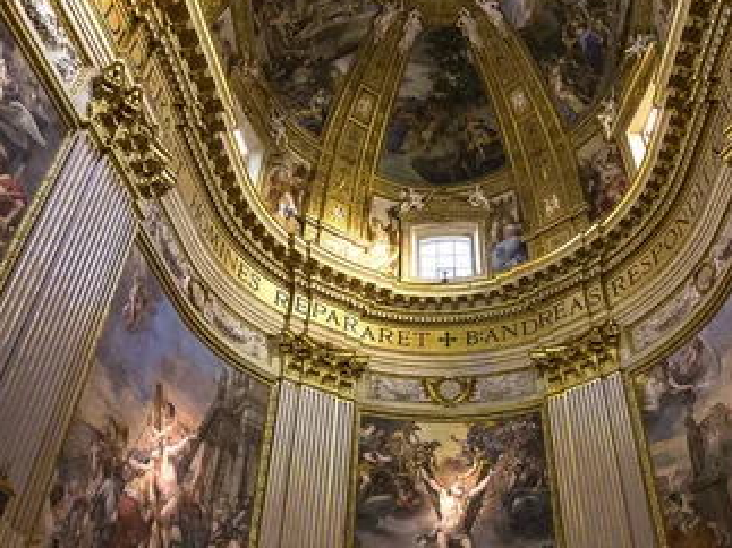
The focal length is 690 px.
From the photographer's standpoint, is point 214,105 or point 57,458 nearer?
point 57,458

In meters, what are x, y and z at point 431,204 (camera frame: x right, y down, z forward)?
(2.05, -2.09, 21.02)

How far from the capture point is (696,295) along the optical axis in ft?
43.2

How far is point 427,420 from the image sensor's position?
1640cm

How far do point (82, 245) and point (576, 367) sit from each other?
34.9 ft

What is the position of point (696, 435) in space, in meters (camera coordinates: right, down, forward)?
(6.17, 3.02, 12.21)

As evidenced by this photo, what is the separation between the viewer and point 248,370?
14.9 metres

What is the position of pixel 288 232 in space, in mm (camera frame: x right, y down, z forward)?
(-1916, -1043, 17838)

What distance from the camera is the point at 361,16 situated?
789 inches

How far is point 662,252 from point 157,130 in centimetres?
1064

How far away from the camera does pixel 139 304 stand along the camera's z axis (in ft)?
39.9

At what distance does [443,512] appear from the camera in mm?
14965

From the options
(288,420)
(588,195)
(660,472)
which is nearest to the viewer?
(660,472)

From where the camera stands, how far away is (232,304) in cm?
1538

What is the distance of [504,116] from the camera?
20.5 meters

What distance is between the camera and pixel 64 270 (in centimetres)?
992

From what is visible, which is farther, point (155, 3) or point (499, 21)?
point (499, 21)

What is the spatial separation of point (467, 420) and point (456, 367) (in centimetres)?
152

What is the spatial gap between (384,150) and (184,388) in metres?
10.8

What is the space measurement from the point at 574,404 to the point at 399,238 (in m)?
7.61

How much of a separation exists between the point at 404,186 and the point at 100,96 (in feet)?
37.4

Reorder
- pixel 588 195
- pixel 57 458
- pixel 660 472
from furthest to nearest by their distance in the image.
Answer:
1. pixel 588 195
2. pixel 660 472
3. pixel 57 458

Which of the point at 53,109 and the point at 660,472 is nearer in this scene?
the point at 53,109
